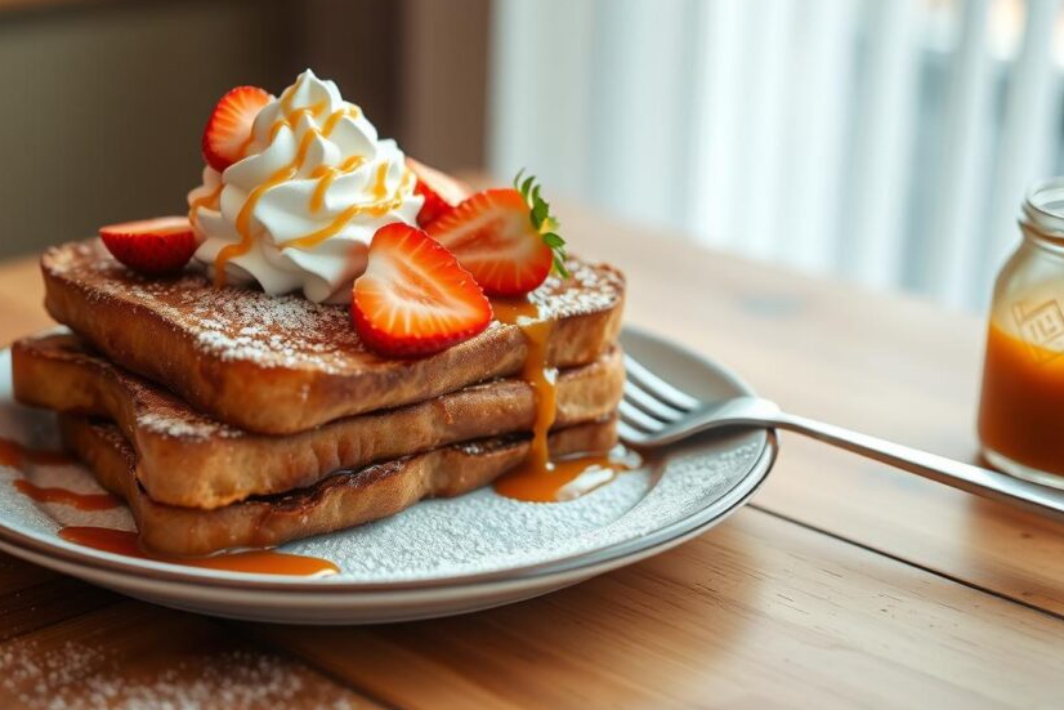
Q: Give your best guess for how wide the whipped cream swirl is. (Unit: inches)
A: 2.3 in
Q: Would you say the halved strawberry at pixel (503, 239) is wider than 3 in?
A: No
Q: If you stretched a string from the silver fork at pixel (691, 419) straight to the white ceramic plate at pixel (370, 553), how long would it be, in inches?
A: 4.4 in
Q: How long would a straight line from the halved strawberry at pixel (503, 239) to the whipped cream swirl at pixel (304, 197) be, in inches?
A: 2.2 in
